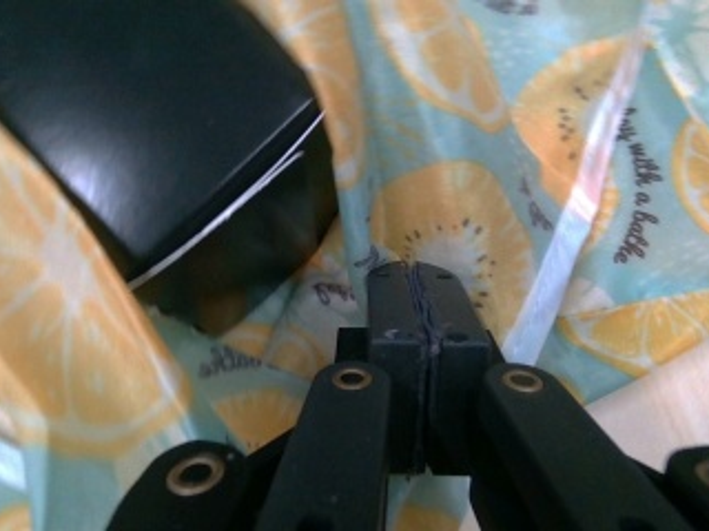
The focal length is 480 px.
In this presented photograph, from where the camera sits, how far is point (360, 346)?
0.083 m

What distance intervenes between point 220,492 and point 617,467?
4.3 cm

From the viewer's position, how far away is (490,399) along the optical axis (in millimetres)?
64

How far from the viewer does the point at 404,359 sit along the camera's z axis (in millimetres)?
74

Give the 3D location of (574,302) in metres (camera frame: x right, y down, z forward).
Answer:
(0.056, 0.009, 0.122)

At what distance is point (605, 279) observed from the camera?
12.2 cm

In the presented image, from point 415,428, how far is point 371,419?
2.0 centimetres

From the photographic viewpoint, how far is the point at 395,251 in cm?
11.7

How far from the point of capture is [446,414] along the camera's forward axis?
0.075 metres

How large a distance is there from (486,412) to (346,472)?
2.3cm

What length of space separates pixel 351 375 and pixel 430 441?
1.9cm

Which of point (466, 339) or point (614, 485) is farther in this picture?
point (466, 339)

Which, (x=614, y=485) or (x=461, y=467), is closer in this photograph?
(x=614, y=485)

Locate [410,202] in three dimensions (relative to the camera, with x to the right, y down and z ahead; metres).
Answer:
(0.014, -0.016, 0.119)

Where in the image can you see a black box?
(114, 122)

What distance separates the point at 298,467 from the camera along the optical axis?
0.053 meters

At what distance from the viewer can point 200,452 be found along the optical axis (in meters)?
0.058
